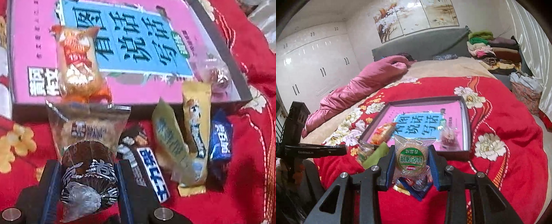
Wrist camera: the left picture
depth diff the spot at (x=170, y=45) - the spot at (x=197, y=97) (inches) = 4
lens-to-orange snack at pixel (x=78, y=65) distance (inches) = 8
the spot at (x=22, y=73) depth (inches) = 8
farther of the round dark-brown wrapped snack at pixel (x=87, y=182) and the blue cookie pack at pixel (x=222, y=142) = blue cookie pack
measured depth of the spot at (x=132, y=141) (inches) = 9
